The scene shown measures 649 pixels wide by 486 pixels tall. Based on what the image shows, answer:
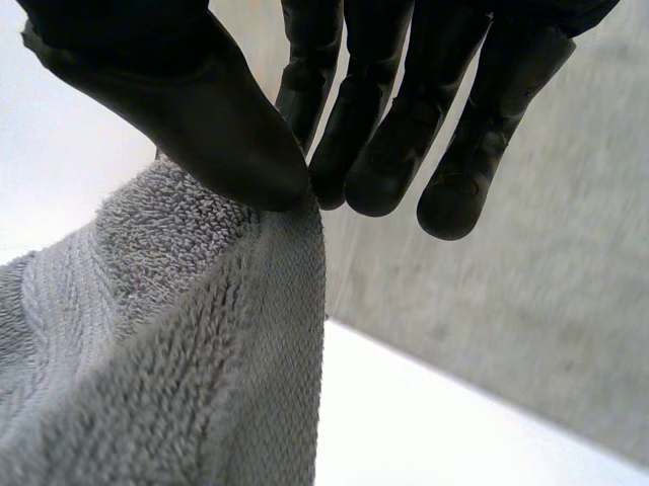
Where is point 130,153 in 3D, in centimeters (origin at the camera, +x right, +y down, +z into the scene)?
(-45.3, -20.6, 94.5)

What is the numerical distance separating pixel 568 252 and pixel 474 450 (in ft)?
1.073

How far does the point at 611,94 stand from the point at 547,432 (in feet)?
1.708

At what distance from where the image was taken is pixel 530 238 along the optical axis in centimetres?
63.4

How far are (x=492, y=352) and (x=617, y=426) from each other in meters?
0.200

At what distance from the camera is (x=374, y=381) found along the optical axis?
0.651 meters

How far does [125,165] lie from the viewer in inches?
37.19

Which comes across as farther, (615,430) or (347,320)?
(347,320)

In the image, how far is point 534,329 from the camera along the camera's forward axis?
0.645 m

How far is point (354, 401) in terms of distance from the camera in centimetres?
59.3

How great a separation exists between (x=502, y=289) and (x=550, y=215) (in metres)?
0.140

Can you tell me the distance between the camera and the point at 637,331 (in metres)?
0.579

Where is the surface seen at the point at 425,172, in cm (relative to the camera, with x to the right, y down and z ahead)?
(18.3, -11.8, 70.1)

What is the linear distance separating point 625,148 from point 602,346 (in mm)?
296

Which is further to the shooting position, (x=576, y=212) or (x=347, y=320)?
(x=347, y=320)

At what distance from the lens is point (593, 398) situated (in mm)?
616

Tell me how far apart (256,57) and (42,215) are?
0.554 m

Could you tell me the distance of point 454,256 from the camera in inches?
27.34

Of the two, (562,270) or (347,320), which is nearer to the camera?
(562,270)

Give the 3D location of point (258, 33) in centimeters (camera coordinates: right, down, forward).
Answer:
(-13.2, -43.5, 83.8)

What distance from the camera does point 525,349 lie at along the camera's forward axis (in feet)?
2.151
